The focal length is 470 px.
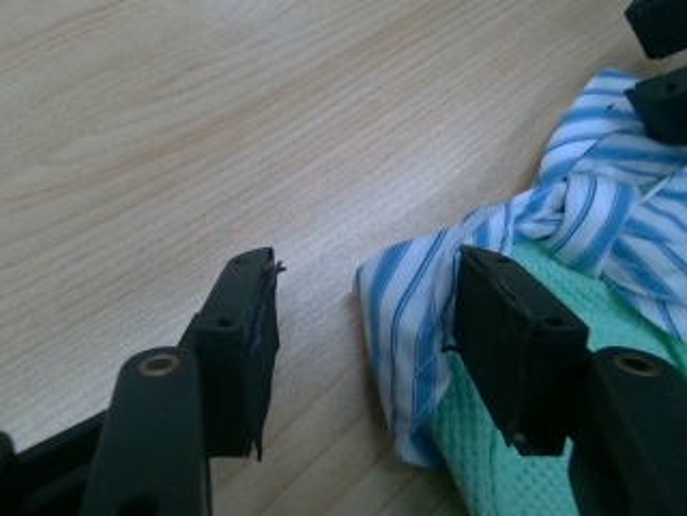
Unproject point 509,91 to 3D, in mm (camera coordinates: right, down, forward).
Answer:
(56, -57, 161)

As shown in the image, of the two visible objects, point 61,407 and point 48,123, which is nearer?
point 61,407

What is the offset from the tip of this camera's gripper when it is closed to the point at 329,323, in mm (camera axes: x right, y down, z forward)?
(-7, 10, 15)

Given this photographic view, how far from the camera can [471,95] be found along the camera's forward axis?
15.8 centimetres

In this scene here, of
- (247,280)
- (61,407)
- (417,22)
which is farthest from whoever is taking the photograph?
(417,22)

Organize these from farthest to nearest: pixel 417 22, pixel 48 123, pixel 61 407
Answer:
pixel 417 22 > pixel 48 123 > pixel 61 407

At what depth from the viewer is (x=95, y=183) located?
131 mm

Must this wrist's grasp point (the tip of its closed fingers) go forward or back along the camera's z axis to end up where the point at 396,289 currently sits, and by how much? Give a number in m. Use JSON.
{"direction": "back", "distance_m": 0.018}

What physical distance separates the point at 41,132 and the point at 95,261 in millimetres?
45

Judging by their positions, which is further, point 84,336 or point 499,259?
point 84,336

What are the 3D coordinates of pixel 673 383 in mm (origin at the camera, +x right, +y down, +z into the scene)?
(44, 17, 64)

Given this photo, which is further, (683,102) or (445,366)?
(683,102)

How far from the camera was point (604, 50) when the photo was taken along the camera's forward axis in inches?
6.81

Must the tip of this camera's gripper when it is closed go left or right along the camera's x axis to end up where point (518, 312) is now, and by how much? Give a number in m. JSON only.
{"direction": "right", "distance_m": 0.024}

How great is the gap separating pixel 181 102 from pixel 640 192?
13.4 cm

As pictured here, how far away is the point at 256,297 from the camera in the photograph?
0.273 feet

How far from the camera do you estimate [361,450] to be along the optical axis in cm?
12.0

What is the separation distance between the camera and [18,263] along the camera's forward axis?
0.12 meters

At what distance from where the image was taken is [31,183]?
0.420 feet

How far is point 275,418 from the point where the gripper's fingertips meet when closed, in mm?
40

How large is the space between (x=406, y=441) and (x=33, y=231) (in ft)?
0.38

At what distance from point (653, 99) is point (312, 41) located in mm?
102

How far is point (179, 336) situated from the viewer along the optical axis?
12.1 cm

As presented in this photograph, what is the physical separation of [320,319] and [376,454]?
0.04m

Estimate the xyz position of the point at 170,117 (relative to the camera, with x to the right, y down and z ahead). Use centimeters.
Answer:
(-5.3, -4.3, 14.1)

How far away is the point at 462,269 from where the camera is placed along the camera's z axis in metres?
0.09
